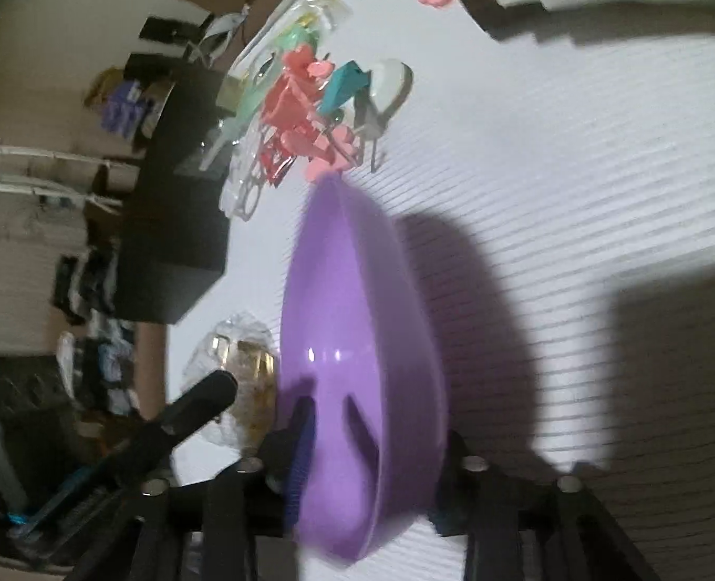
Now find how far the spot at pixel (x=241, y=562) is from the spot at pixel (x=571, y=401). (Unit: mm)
87 mm or so.
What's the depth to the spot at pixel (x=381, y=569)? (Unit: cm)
10.2 cm, roughly.
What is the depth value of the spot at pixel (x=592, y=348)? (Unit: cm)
Its depth is about 6.8 cm.
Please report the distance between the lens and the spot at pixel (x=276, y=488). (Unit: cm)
Maybe 6.8 cm.
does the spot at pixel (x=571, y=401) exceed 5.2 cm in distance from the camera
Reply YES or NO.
YES.
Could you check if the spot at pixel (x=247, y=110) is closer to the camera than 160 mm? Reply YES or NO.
NO.
